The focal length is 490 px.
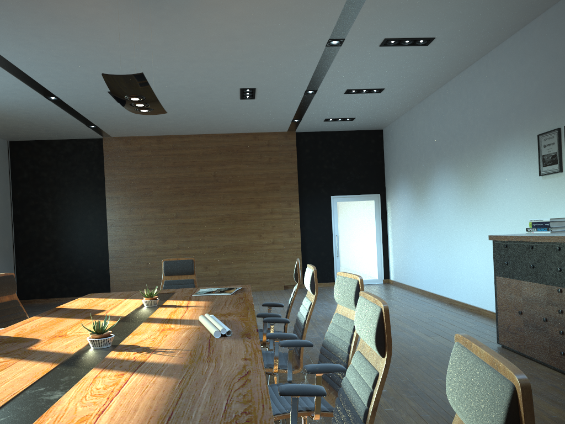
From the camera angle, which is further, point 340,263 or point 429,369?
point 340,263

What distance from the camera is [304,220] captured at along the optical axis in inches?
458

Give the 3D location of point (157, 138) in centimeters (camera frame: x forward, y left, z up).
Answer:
(1124, 287, 221)

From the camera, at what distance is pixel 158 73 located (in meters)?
6.97

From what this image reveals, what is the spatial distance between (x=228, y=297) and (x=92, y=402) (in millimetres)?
2778

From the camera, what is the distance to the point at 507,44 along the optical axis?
247 inches

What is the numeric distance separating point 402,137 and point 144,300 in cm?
772

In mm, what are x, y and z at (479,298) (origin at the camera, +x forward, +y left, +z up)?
(7368, -2965, -961)

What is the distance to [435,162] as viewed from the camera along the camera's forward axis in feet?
28.8

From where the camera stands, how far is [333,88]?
8.10m

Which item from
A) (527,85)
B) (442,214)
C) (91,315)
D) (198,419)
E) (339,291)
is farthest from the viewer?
(442,214)

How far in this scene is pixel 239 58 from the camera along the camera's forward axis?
21.3 ft

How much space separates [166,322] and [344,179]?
885 centimetres

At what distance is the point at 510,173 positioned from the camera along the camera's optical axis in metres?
6.35

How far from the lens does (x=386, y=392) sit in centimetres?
410

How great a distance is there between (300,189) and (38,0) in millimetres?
7558

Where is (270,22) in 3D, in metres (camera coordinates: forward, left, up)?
(5.43, 0.14, 2.36)

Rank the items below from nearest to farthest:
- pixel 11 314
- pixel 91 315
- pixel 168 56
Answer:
pixel 91 315
pixel 11 314
pixel 168 56

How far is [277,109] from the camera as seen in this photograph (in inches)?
367

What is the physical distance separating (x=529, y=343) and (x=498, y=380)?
4.46 metres

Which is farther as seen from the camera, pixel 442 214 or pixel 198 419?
pixel 442 214

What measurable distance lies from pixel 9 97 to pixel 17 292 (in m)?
5.08

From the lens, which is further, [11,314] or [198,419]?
[11,314]
